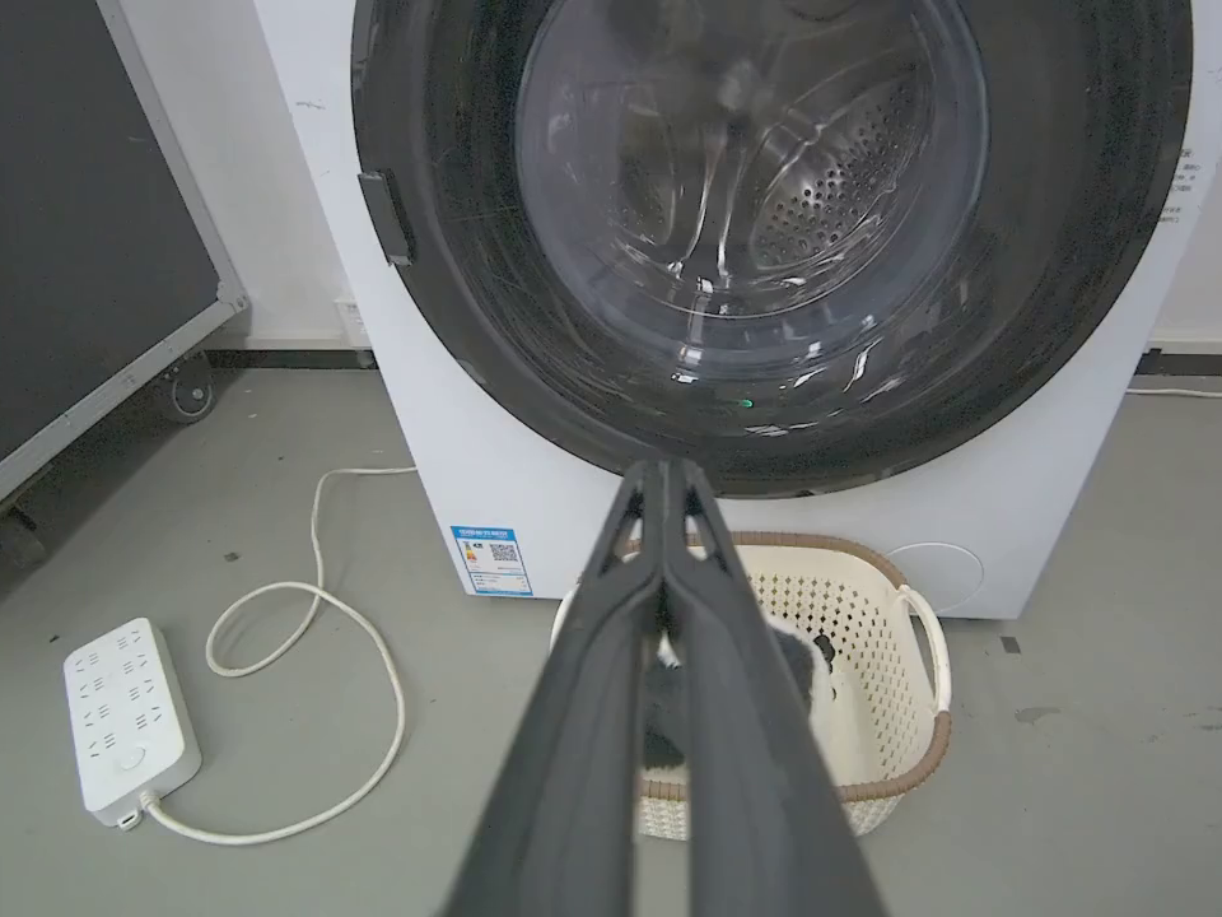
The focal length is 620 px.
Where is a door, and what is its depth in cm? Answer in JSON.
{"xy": [471, 292], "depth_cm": 44.6}
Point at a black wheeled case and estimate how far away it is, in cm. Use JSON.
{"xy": [23, 256], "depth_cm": 74.9}
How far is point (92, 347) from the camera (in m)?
0.852
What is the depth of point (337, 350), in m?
1.207
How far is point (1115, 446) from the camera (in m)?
0.913
